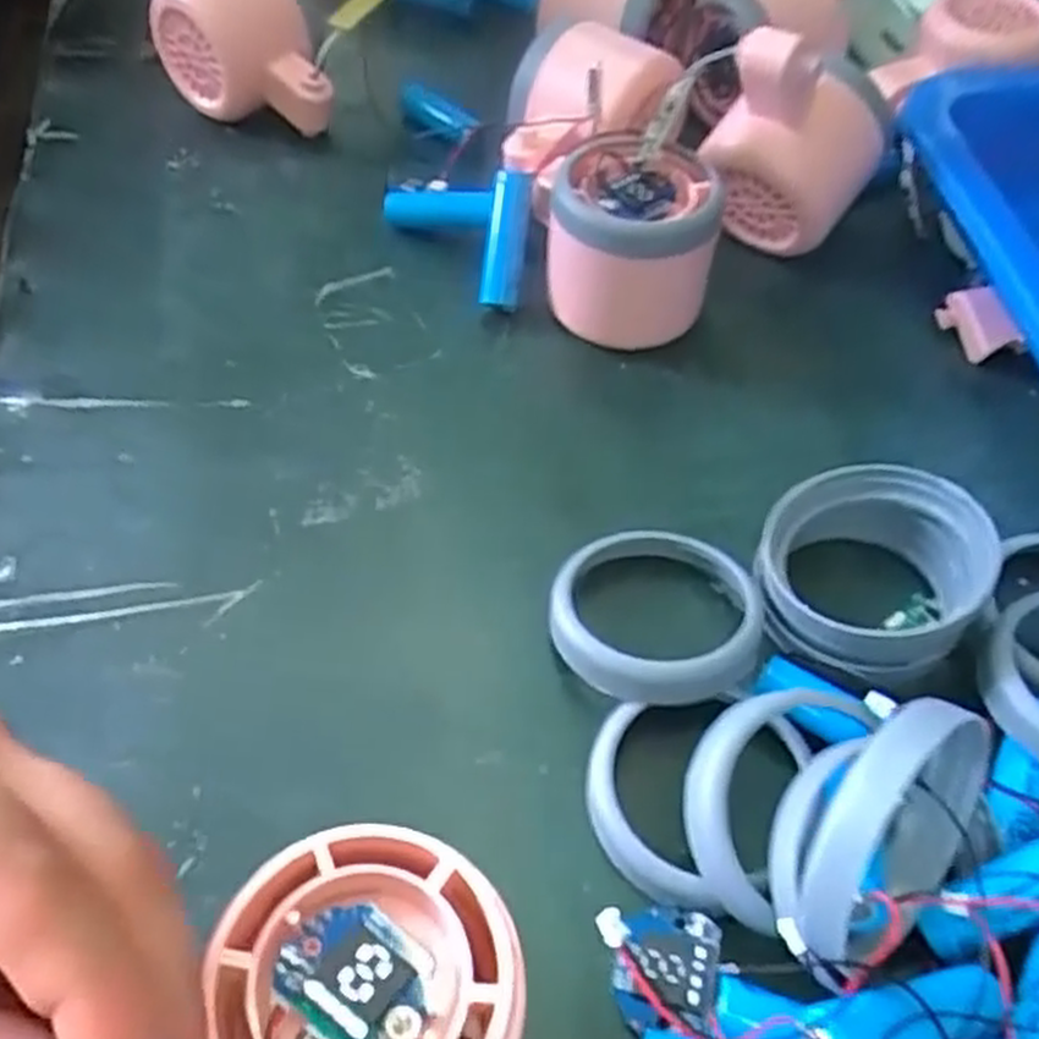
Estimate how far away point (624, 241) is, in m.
0.316
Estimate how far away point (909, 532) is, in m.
0.253
